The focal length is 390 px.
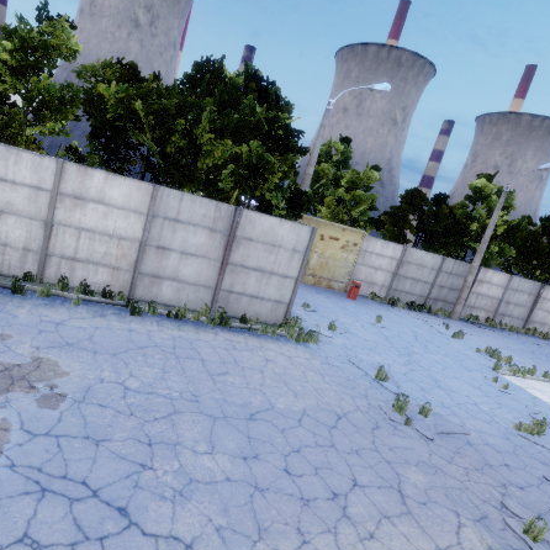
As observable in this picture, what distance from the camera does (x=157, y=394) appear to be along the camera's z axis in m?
7.70

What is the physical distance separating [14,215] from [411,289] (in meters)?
23.1

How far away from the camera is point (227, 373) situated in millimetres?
9590

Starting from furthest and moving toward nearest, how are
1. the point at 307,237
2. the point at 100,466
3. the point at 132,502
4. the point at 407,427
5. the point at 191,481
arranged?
1. the point at 307,237
2. the point at 407,427
3. the point at 191,481
4. the point at 100,466
5. the point at 132,502

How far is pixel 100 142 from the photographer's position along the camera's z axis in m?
14.8

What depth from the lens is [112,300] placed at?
11.3 m

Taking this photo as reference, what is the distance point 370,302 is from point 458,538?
59.6 ft

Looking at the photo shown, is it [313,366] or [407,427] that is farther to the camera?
[313,366]

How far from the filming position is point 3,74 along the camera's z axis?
10.7 metres

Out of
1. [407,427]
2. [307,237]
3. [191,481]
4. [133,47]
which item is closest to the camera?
[191,481]

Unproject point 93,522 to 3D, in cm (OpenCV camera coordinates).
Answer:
(-223, 301, 462)

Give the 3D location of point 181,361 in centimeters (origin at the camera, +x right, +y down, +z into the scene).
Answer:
(-229, 209, 936)

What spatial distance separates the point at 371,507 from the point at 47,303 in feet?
29.1

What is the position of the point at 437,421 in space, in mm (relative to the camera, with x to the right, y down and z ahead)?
(4083, 3750, 10825)

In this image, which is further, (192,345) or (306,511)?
(192,345)

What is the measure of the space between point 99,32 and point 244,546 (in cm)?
8939

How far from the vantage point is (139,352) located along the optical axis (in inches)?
359

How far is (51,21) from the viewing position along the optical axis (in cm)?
1097

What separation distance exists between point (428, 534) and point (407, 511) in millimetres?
439

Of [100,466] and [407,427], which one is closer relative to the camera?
[100,466]

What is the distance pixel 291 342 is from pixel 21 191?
30.7 ft

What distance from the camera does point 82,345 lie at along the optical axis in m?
8.50

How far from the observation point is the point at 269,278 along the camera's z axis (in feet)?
45.1
